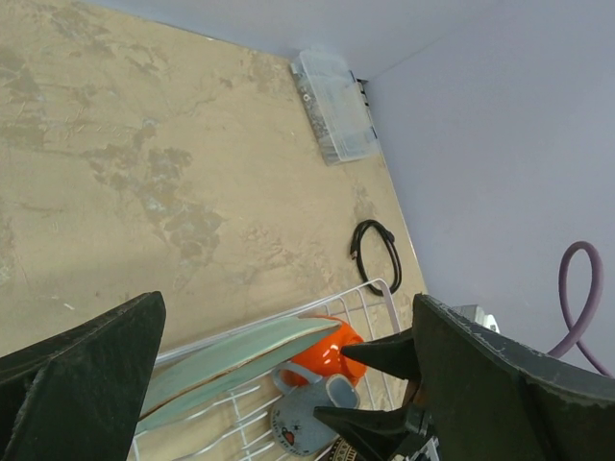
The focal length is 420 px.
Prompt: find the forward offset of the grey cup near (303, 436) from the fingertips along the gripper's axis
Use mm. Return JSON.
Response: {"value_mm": 50}

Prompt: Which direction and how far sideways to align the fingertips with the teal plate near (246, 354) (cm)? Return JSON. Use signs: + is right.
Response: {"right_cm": -3.4}

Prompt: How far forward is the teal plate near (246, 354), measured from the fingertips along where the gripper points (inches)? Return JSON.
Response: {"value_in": 1.7}

